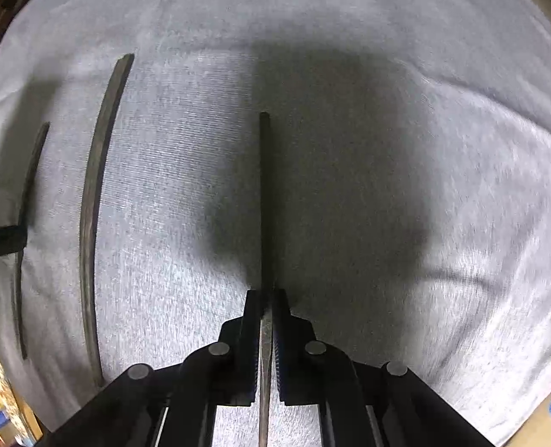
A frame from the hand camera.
what's the real distance the point at (321, 326) to the point at (233, 430)
A rough figure will do.
Answer: Best guess: 11 centimetres.
Tell me which of the point at (313, 387) and the point at (461, 139) is more distant from the lens.
Answer: the point at (461, 139)
Which is closer: the point at (297, 381), the point at (321, 326)?
Answer: The point at (297, 381) is in front.
Camera-to-point at (233, 430) range? A rough figure will do.
Answer: That's 15 centimetres.
How far away from the viewer does the point at (289, 270) sit? A rough figure will do.
Answer: Maybe 14 centimetres.
Give me the range from the camera to the point at (410, 203). A rough figure will do.
Answer: 13 centimetres.
